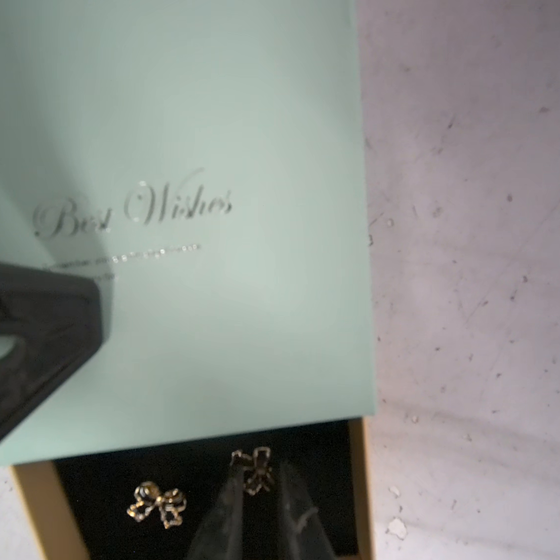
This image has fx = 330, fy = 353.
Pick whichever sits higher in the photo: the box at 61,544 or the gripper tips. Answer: The gripper tips are higher in the photo.
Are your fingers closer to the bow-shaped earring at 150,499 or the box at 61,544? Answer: Pretty sure it's the bow-shaped earring.
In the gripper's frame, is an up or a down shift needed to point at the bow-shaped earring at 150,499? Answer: Move the gripper down.
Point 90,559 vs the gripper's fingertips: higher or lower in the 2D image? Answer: Point 90,559 is lower in the 2D image.
